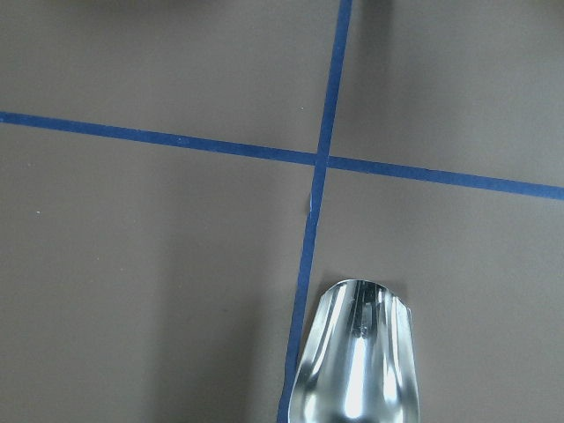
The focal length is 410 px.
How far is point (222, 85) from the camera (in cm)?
34.7
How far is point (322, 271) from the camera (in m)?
0.343
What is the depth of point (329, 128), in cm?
34.1
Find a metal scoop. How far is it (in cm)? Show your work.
Location: (355, 378)
Endpoints: (304, 351), (412, 351)
Size in the image = 412 − 304 = 108 px
Physical size ≈ 8.5 cm
Distance from the camera = focal length × physical size / size in the image = 410 × 8.5 / 108 = 32.3 cm
